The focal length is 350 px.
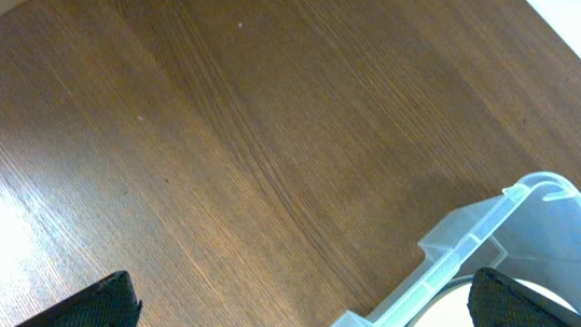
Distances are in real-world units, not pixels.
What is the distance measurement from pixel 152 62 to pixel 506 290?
417 mm

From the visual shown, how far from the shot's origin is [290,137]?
0.397 meters

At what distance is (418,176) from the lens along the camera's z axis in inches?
15.47

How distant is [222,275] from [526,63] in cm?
44.7

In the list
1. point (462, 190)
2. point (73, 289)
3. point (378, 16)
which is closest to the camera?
point (73, 289)

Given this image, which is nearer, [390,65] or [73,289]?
[73,289]

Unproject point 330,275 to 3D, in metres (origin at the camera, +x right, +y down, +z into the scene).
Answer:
(0.043, 0.119, 0.370)

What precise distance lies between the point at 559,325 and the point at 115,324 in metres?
0.096

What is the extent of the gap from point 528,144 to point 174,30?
0.444 metres

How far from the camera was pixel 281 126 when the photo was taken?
399 mm

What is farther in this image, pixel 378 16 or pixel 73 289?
pixel 378 16

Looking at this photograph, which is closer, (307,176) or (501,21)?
(307,176)

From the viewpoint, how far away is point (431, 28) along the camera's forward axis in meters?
0.431

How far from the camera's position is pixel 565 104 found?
16.46 inches

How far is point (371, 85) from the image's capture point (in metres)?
0.413

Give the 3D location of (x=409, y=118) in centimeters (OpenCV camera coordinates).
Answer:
(14.0, -5.3, 40.7)

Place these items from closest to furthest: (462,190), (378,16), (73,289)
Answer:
(73,289)
(462,190)
(378,16)

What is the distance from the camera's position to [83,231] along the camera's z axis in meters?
0.370

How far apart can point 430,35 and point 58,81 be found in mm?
440

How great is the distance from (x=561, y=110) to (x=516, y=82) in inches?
2.55

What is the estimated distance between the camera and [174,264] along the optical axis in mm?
367

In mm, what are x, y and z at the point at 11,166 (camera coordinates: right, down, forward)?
(-295, 3, 381)

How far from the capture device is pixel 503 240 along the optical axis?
0.360m
